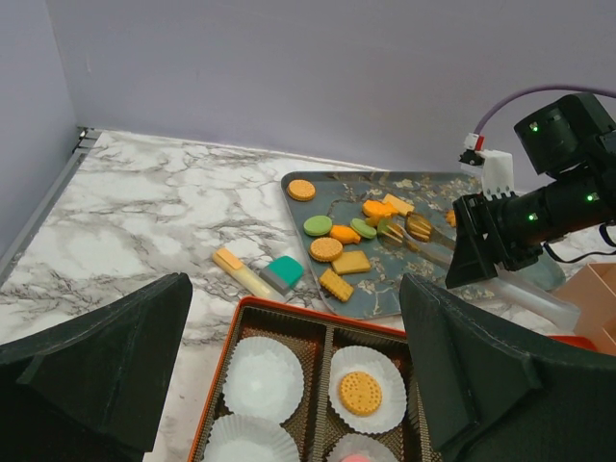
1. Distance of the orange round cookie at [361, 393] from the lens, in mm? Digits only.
412
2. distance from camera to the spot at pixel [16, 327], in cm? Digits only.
39.8
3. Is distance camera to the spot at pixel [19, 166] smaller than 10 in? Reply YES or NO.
NO
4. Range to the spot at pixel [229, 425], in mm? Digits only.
357
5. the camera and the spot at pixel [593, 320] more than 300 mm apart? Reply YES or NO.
YES
